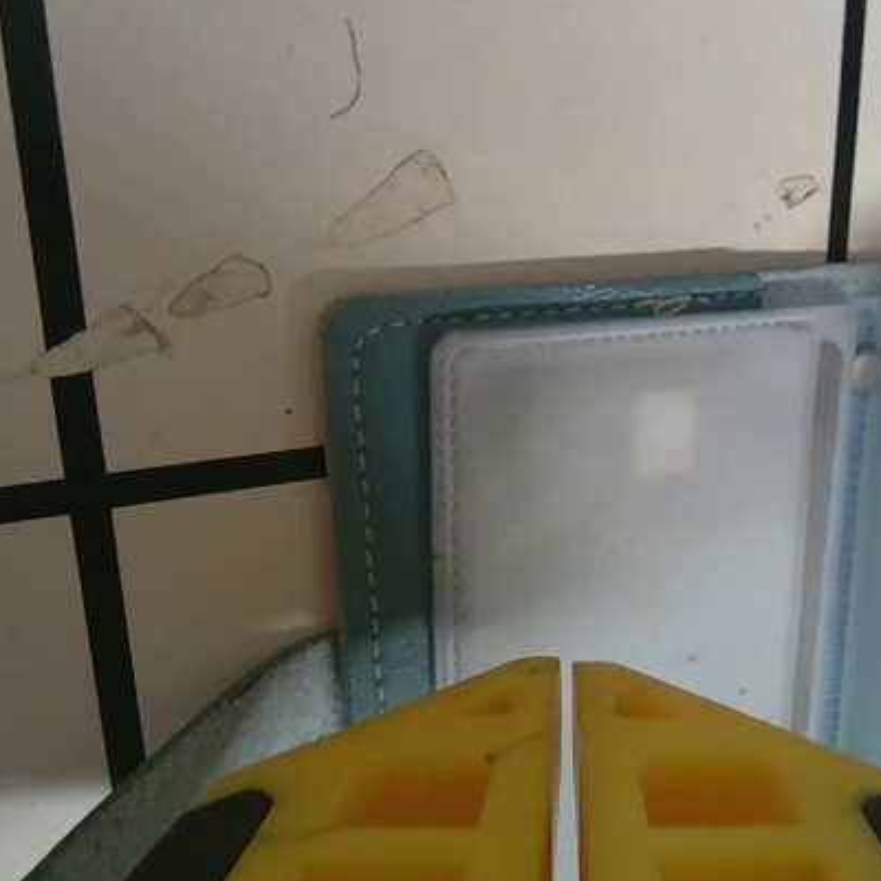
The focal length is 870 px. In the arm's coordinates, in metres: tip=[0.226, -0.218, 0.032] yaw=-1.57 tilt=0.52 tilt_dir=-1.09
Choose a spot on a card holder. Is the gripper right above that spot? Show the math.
Card holder: at (628, 492)
Where the gripper would land: (502, 626)
Error right in the image ≈ 0.017 m
Error up in the image ≈ 0.015 m
Image right, in the arm's axes = (cos(yaw), sin(yaw)) = (cos(-1.57), sin(-1.57)) = (0.001, -1.000)
Image up, in the arm's axes = (-sin(yaw), cos(yaw)) = (1.000, 0.001)
Move = error right × image right + error up × image up = 0.017 × (0.001, -1.000) + 0.015 × (1.000, 0.001) = (0.015, -0.017) m
Target = tip + move = (0.226, -0.218) + (0.015, -0.017) = (0.241, -0.235) m
Distance to move = √(0.015² + (-0.017)²) = 0.023 m
Lined up (within 0.02 m)? 0.023 ≥ 0.02, so no
